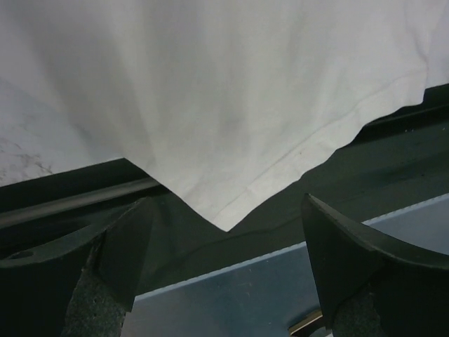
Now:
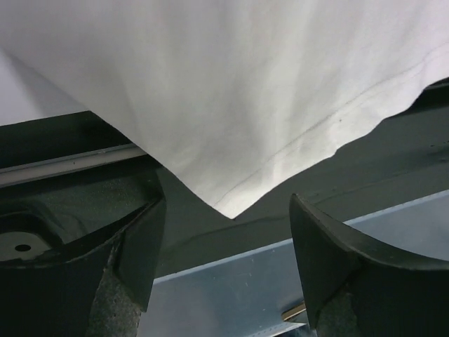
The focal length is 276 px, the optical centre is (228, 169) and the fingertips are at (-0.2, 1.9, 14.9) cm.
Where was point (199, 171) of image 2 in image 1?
[198, 195]
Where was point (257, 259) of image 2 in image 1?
[254, 269]
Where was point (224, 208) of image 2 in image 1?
[220, 223]
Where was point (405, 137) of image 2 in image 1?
[361, 161]
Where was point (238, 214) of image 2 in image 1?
[231, 228]
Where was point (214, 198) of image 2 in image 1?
[210, 215]
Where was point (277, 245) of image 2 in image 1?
[271, 255]
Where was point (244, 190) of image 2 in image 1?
[233, 208]
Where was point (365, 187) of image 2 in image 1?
[337, 203]
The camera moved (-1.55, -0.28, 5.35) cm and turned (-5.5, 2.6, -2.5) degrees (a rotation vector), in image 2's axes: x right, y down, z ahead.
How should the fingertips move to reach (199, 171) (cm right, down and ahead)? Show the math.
Match in image 1: (198, 195)
Lens distortion: small
Corrected for the turn = (198, 195) rotated by (5.5, -2.6, 2.5) degrees = (185, 167)
Parallax in x = 185 - 199 = -14 px
Pixels from centre = 185 - 228 = -43 px
Depth = (focal length * move right - pixels from centre * move ahead) / parallax = (276 * (-1.55) - (-43) * 5.35) / (-14) = (-427.8 - (-230.05)) / (-14) = -197.75 / (-14) = 14.1 cm
Right of the camera = (x - centre x) * depth / focal length = (199 - 228) * 14.1 / 276 = -1.5 cm
Down from the camera = (y - centre y) * depth / focal length = (171 - 169) * 14.1 / 276 = 0.1 cm
Offset = (right, down, depth) - fingertips = (-1.5, 0.1, 14.1) - (-0.2, 1.9, 14.9) = (-1.3, -1.8, -0.8) cm
Would closing now pinch that exact spot? maybe
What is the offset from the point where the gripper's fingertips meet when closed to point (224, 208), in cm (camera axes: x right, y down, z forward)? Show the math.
Match in image 1: (220, 223)
Lens distortion: small
Corrected for the turn = (220, 223) rotated by (5.5, -2.6, 2.5) degrees = (206, 195)
Parallax in x = 206 - 224 = -18 px
Pixels from centre = 206 - 228 = -22 px
Depth = (focal length * move right - pixels from centre * move ahead) / parallax = (276 * (-1.55) - (-22) * 5.35) / (-18) = (-427.8 - (-117.7)) / (-18) = -310.1 / (-18) = 17.2 cm
Right of the camera = (x - centre x) * depth / focal length = (224 - 228) * 17.2 / 276 = -0.2 cm
Down from the camera = (y - centre y) * depth / focal length = (208 - 169) * 17.2 / 276 = 2.4 cm
Offset = (right, down, depth) - fingertips = (-0.2, 2.4, 17.2) - (-0.2, 1.9, 14.9) = (0.0, 0.5, 2.3) cm
Would closing now pinch that exact spot? no
